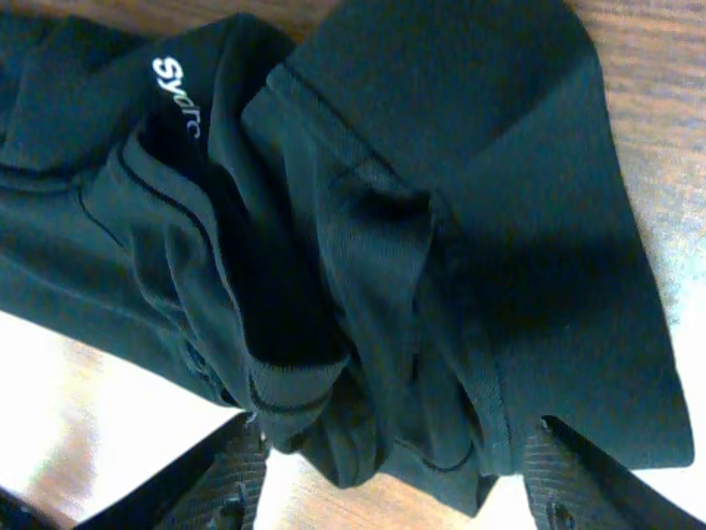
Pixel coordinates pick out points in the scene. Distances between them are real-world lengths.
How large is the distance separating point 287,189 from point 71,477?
0.418 metres

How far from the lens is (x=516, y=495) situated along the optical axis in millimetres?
223

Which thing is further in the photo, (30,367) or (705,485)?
(30,367)

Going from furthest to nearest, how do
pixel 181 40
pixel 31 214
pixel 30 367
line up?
pixel 30 367 > pixel 31 214 > pixel 181 40

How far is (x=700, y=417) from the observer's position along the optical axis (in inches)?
6.60

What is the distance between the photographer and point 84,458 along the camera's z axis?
425 mm

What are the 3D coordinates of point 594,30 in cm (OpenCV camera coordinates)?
(7.5, -7.2, 14.0)

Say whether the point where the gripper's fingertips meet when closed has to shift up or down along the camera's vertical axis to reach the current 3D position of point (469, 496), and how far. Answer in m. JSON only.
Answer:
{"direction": "down", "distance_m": 0.073}

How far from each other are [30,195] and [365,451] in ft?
0.753

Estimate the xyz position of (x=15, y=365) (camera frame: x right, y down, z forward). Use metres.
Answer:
(-0.274, 0.082, 0.413)

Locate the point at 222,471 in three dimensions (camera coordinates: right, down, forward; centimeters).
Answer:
(-2.0, 3.3, 7.7)

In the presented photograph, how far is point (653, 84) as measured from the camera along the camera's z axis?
5.41 inches

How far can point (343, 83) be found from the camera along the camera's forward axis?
6.06 inches

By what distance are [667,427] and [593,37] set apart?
0.138 m

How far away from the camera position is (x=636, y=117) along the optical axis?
143 mm

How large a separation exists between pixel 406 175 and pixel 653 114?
0.080 metres

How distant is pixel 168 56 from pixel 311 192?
3.45 inches

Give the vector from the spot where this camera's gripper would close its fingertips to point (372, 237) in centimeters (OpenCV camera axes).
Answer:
(-0.1, -4.4, 6.5)

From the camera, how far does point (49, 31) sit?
0.788 ft

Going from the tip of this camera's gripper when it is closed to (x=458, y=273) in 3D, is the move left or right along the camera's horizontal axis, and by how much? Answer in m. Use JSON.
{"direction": "right", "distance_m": 0.031}

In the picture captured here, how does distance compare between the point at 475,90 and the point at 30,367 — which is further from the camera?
the point at 30,367

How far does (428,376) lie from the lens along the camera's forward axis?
19.1 centimetres

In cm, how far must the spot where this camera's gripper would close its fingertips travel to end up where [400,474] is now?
15.4

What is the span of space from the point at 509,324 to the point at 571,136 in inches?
2.76

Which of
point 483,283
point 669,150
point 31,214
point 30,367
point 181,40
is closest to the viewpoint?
point 669,150

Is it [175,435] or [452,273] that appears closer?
[452,273]

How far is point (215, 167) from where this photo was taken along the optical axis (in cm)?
19.4
